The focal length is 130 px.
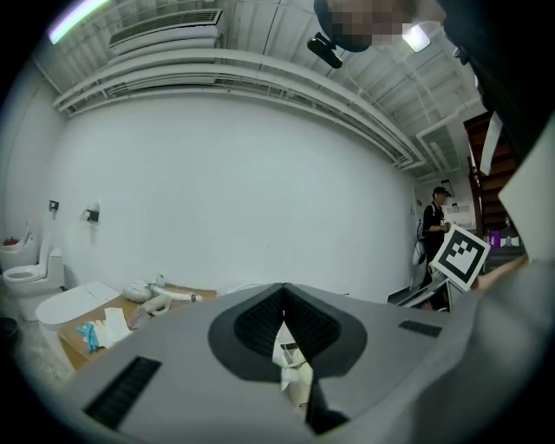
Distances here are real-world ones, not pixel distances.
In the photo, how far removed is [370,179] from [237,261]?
6.228ft

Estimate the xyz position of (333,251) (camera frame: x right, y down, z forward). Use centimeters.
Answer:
(53.5, 31.7, 122.1)

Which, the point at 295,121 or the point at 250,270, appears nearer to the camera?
the point at 250,270

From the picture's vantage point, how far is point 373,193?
1513mm

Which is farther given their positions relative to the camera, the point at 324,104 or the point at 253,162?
the point at 324,104

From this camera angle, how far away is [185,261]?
84.6 centimetres

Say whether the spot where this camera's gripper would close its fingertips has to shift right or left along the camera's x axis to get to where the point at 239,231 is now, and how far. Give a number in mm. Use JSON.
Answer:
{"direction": "left", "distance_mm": 318}

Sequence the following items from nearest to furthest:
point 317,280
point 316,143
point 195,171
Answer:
point 195,171
point 317,280
point 316,143

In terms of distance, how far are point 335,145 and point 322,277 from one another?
1.515 metres

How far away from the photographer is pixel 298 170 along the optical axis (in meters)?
1.212

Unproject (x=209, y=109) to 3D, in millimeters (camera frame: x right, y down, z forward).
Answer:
(-723, -1143, 1016)

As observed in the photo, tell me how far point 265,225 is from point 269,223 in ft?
0.119

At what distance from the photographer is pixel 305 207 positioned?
3.889 feet

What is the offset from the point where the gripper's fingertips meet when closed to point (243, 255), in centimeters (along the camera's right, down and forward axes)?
(-29.0, 22.4, 87.3)

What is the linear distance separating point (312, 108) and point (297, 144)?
0.618m

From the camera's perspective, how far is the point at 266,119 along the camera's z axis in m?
1.184

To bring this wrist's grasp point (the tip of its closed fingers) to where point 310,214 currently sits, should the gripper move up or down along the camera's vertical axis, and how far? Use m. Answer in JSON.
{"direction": "up", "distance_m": 0.103}

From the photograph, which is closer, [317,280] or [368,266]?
[317,280]

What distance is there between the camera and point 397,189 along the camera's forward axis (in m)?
1.763

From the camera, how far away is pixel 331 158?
1360 mm

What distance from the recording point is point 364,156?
1568mm

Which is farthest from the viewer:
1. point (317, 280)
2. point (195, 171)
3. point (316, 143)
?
point (316, 143)

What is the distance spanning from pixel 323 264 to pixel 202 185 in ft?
4.164

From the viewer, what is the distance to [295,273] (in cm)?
108.7

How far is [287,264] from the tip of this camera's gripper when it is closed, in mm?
1021

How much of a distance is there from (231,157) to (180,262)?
0.957m

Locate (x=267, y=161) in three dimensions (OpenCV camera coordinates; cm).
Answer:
(-10.8, -53.2, 113.0)
